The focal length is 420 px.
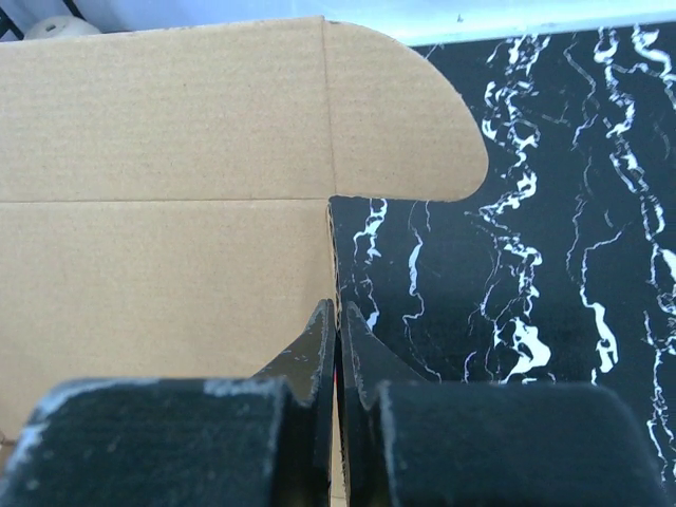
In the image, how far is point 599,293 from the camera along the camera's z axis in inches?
12.53

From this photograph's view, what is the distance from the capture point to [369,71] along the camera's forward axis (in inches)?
4.77

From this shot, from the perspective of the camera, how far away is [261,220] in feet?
0.469

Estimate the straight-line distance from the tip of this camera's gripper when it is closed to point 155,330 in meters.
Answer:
0.075

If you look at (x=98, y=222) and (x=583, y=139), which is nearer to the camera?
(x=98, y=222)

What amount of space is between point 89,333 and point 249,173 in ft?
0.328

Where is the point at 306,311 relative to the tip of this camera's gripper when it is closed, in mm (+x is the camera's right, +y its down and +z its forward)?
(-12, 1, 8)

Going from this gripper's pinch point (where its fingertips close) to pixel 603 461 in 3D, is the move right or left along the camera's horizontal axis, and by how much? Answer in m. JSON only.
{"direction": "right", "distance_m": 0.021}

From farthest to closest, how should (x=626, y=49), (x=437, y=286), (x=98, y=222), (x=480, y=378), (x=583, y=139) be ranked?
(x=626, y=49), (x=583, y=139), (x=437, y=286), (x=480, y=378), (x=98, y=222)

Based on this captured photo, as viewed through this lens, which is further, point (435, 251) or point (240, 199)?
point (435, 251)

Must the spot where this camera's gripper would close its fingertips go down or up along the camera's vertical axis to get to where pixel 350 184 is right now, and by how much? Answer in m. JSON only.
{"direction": "up", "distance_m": 0.043}

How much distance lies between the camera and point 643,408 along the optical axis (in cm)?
27.8

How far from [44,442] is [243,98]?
0.115 m

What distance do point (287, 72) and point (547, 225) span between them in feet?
0.983

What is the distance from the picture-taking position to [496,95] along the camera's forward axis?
0.426 metres

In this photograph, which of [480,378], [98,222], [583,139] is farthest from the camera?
[583,139]

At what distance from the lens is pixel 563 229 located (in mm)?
347

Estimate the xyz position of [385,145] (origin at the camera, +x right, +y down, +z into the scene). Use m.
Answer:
(0.013, -0.035, 0.129)

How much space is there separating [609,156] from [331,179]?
34.5 centimetres

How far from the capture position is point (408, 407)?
0.033 meters

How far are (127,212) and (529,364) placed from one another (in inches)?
11.21

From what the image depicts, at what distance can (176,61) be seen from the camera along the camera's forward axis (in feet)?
0.409

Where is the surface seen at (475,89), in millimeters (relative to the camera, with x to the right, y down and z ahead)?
(142, -179, 436)

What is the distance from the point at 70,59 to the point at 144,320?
0.309 ft

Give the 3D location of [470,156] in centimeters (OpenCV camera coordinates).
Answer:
(3.9, -3.1, 12.6)

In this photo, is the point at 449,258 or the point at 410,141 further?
the point at 449,258

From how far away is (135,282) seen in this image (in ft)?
0.512
